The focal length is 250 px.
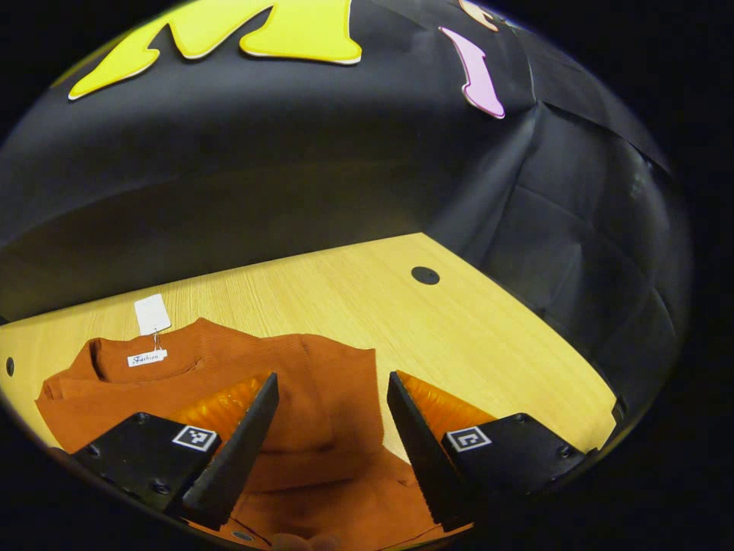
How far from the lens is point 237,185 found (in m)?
0.230

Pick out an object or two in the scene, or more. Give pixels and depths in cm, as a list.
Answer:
- shirt (285, 380): 21.2 cm

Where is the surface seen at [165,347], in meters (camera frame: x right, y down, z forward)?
(-0.225, 0.092, 0.196)

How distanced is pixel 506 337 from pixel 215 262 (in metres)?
0.448

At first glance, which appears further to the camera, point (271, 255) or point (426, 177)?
point (426, 177)

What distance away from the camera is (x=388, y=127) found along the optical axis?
0.914 ft

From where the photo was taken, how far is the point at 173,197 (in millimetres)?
188

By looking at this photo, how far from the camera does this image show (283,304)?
0.307 m

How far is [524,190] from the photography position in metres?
0.592

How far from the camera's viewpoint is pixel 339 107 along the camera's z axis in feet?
0.723

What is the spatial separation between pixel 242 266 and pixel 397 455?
355 mm

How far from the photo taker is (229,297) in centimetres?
29.4

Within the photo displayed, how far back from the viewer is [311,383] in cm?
21.9

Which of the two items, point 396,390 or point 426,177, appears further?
point 426,177

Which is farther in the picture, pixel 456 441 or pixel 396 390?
pixel 396 390

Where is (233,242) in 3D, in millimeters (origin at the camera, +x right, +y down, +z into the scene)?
(-175, -52, 286)

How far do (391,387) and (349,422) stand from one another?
103 mm

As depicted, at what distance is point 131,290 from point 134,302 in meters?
0.021
